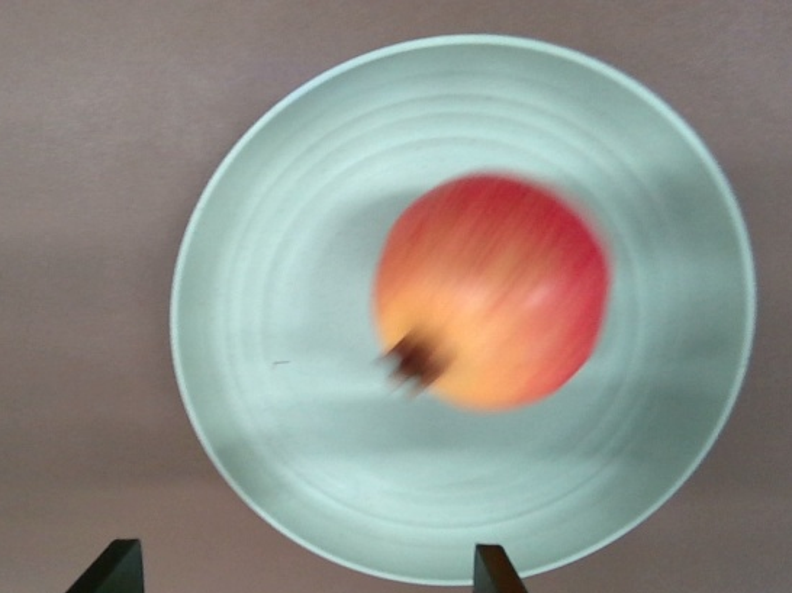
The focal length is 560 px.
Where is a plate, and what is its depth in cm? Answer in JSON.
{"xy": [386, 482], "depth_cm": 26.3}
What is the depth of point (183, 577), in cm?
30.0
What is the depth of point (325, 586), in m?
0.29
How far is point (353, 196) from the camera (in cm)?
22.4
